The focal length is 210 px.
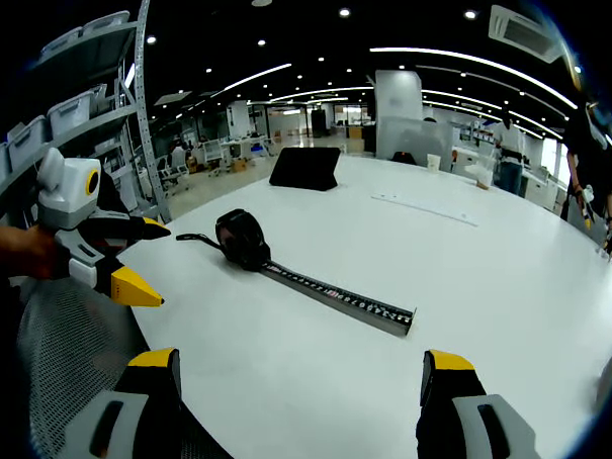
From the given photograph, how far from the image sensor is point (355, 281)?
0.28 m

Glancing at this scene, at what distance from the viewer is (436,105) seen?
14.861ft

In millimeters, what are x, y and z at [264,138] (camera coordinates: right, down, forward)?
(-965, -2182, 4690)

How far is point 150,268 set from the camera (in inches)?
13.56

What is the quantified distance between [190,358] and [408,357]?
237 millimetres

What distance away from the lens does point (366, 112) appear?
489.3cm

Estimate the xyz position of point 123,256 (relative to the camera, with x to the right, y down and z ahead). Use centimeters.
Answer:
(-46.9, 5.7, 40.2)

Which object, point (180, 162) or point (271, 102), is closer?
point (180, 162)

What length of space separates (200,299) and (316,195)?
1.344 feet

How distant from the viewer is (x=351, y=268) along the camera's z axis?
1.008 ft

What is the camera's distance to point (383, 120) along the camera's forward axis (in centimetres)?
114.2

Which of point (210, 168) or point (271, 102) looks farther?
point (271, 102)

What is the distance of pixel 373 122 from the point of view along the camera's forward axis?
4.90 meters

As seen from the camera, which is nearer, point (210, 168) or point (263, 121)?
point (210, 168)

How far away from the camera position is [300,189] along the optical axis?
0.64 m

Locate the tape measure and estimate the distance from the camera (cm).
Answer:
(244, 238), 29.9 cm

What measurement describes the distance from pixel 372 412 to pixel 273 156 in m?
4.90

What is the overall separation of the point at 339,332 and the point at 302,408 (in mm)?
95
